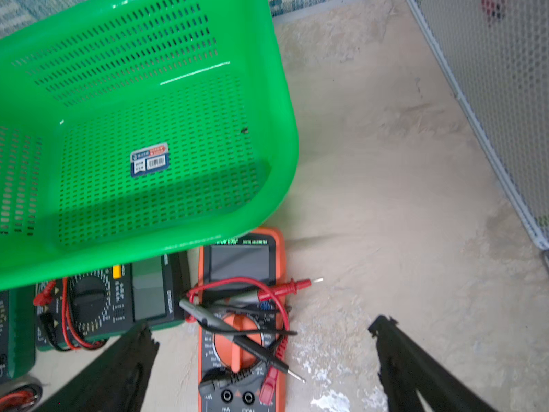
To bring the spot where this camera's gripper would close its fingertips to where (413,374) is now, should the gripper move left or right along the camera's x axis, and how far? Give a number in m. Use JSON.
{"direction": "right", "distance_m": 0.049}

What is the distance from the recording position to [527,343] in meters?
0.21

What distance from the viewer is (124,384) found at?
0.08 metres

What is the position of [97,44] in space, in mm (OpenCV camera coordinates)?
(-214, -181, 266)

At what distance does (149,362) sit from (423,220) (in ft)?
0.83

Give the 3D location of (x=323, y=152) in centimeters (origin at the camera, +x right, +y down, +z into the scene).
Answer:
(5.6, -5.8, 27.1)

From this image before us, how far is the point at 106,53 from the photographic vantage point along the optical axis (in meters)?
0.28

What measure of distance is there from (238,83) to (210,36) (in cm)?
5.9

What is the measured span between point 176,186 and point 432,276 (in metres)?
0.29

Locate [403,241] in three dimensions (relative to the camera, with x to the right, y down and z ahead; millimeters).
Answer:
(128, 33, 239)

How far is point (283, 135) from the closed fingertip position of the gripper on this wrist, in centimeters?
13.0

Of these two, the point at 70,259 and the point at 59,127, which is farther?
the point at 59,127

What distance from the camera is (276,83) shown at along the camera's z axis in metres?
0.19

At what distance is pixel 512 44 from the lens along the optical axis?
0.19 m

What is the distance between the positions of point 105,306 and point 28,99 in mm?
270

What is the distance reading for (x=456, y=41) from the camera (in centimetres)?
24.2

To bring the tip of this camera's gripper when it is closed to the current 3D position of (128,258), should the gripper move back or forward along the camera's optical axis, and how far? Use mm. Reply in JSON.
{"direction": "forward", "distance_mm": 78}

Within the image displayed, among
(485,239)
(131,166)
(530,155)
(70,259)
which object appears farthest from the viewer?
(131,166)

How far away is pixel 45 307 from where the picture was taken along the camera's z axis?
24.6cm

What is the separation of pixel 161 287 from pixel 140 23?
0.28m

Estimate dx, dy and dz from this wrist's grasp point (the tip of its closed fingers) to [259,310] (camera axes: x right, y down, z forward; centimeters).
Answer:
(-0.9, 3.5, 10.7)

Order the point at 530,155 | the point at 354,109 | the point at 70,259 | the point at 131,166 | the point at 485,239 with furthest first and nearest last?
the point at 131,166
the point at 354,109
the point at 485,239
the point at 530,155
the point at 70,259

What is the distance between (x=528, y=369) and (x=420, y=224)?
132 millimetres

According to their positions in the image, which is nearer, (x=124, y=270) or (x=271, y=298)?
(x=271, y=298)

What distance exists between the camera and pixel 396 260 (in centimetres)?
23.6

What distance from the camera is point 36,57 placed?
0.26 m

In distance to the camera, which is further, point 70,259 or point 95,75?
point 95,75
